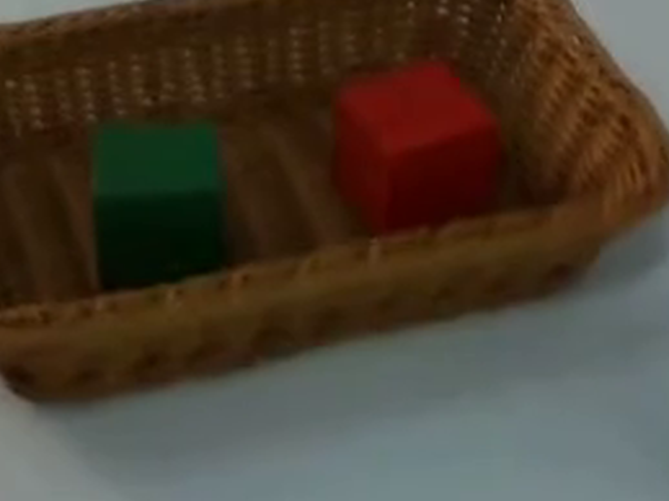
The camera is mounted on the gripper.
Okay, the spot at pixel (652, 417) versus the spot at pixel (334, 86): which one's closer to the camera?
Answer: the spot at pixel (652, 417)
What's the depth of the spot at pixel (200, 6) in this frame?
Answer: 0.680 m
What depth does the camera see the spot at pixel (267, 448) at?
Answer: 0.578 m
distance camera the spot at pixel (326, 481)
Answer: 0.566 m
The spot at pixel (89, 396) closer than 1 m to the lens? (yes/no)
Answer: yes
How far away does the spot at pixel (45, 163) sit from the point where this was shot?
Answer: 0.681 m
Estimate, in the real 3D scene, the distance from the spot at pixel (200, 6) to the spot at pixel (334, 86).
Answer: 0.073 m
